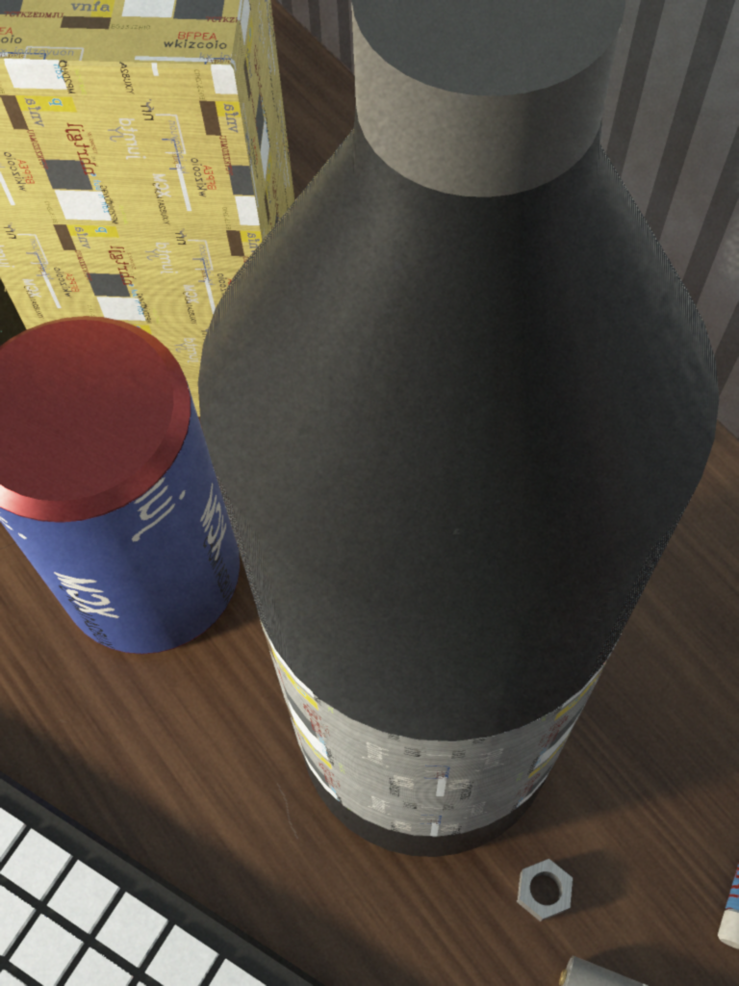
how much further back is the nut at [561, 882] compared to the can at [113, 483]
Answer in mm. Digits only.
61

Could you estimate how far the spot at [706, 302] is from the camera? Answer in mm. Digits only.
553

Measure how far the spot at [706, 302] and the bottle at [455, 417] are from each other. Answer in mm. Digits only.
428

